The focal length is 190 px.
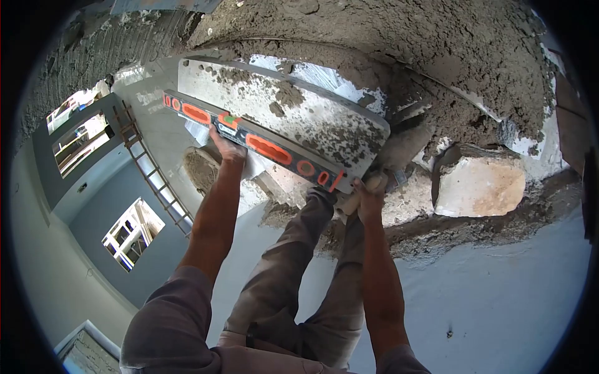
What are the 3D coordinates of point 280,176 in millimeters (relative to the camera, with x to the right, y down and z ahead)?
(-99, -78, 784)

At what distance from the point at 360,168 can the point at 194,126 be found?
759 millimetres

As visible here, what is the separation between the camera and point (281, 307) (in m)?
0.425

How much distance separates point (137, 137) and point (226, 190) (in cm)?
550.8

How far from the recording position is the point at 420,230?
0.701 m

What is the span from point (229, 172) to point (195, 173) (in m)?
0.422

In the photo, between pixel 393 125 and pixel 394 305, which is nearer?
pixel 394 305

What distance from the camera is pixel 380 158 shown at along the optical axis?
1.399 feet

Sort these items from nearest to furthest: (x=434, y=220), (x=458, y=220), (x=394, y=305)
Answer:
(x=394, y=305), (x=458, y=220), (x=434, y=220)

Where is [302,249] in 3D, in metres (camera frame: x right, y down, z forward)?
(-0.008, 0.170, 0.584)

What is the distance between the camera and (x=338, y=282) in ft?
1.551

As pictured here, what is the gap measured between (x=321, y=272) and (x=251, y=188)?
2.259m

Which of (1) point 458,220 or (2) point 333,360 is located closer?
(2) point 333,360

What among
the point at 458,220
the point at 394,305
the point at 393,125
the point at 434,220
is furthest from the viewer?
the point at 434,220

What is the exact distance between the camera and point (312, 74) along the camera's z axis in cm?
38.7

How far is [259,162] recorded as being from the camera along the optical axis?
739 mm

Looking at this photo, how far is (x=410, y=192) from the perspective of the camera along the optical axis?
28.30 inches

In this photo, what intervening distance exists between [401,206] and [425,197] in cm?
12.5

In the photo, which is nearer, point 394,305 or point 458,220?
point 394,305

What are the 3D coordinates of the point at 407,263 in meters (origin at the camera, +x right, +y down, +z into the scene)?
(0.391, 0.261, 0.619)

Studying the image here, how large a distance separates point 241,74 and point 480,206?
73.5 cm

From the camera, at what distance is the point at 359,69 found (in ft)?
0.971

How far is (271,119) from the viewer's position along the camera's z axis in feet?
1.372
